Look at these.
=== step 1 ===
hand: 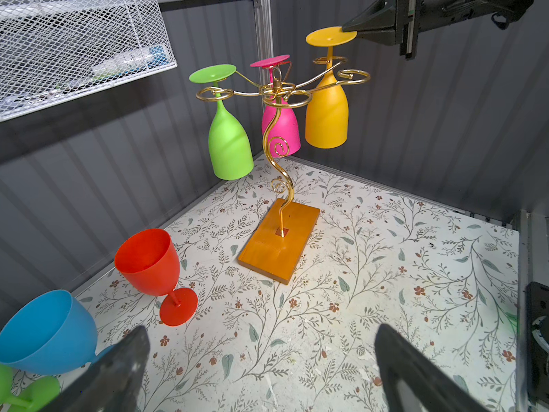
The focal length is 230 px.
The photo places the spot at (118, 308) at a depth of 45.5 centimeters.
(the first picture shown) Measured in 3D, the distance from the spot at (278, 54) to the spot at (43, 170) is 67.2 centimeters.
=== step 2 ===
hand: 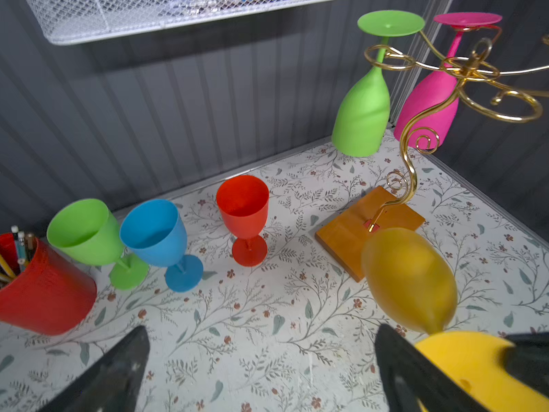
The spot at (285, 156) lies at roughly 67.0 centimeters from the camera.
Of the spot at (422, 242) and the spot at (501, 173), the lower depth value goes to the spot at (422, 242).
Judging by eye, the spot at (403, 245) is 24.1 centimeters from the camera.
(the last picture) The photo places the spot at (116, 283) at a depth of 43.8 centimeters.
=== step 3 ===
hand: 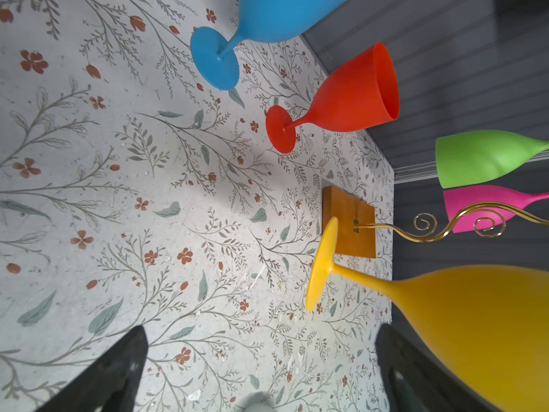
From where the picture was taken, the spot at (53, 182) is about 17.3 centimeters away.
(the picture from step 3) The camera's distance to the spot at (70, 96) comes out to 18.6 centimeters.
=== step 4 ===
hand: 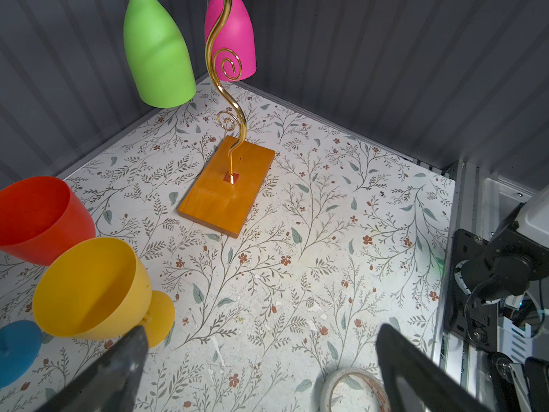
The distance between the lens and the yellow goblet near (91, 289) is 24.3 centimeters.
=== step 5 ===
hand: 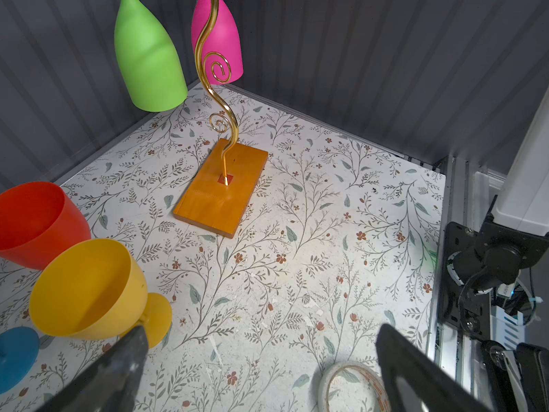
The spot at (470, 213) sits 51.4 centimeters from the camera.
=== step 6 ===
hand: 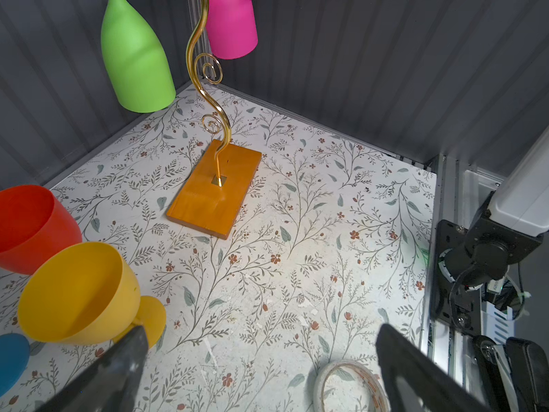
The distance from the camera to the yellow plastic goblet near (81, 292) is 24.3 centimeters.
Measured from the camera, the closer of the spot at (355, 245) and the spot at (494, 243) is the spot at (494, 243).
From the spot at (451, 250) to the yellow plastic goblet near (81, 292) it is 58.1 centimeters.
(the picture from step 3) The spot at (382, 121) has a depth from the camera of 28.3 centimeters.
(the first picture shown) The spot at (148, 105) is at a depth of 51.8 centimeters.
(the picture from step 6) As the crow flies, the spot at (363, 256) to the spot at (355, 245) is 2.2 centimeters.
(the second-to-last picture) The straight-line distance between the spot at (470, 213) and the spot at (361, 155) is 25.0 centimeters.
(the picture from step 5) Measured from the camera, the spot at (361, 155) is 58.0 centimeters away.
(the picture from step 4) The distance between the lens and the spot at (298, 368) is 32.6 centimeters.
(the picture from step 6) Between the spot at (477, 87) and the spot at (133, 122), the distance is 78.6 centimeters.
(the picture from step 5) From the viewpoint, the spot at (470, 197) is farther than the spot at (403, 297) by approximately 14.1 centimeters.
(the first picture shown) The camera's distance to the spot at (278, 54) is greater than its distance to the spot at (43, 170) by 32.8 centimeters.
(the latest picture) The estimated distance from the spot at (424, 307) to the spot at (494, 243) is 14.0 centimeters.
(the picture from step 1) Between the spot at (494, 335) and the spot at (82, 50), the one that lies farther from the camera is the spot at (494, 335).
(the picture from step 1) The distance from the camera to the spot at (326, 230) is 57.4 centimeters.
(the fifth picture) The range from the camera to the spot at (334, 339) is 35.2 centimeters.
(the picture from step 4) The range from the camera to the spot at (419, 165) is 61.1 centimeters.
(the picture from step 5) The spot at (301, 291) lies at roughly 38.5 centimeters from the camera.
